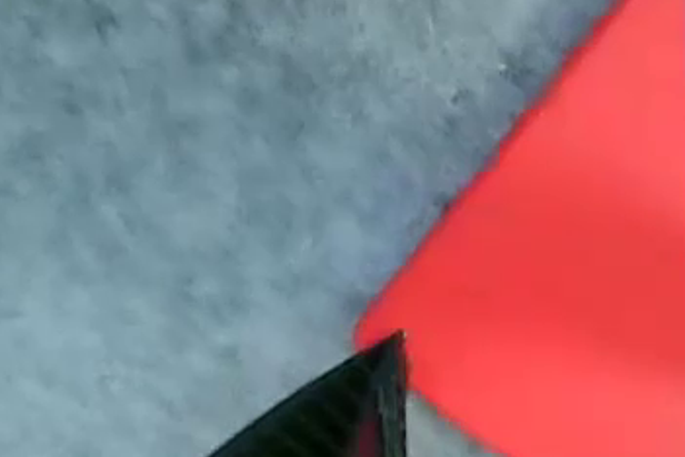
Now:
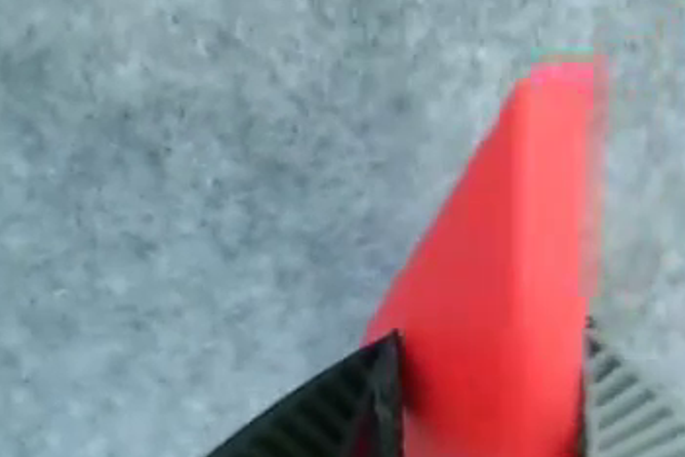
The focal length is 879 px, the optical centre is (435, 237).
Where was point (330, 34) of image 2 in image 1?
out of view
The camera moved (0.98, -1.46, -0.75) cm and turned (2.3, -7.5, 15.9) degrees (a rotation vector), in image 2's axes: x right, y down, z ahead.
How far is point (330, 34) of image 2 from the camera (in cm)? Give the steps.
In image 1: out of view, so can't triangulate
Depth by eye ≈ 11.3 cm
